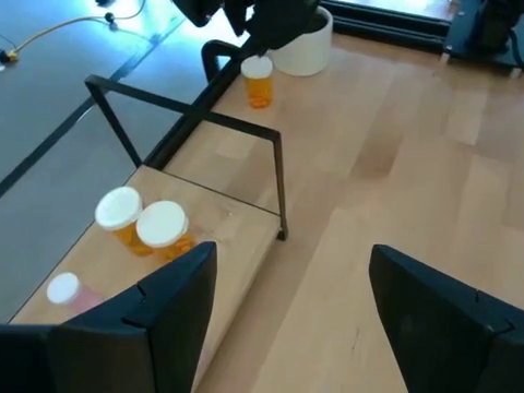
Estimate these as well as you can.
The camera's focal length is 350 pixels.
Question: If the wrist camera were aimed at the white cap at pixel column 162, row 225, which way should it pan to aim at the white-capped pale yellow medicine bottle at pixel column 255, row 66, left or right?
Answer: right

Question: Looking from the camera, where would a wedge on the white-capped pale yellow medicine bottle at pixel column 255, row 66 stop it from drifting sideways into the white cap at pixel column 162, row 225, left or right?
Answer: left

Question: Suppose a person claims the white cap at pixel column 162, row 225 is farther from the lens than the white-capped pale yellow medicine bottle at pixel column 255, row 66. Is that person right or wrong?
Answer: wrong

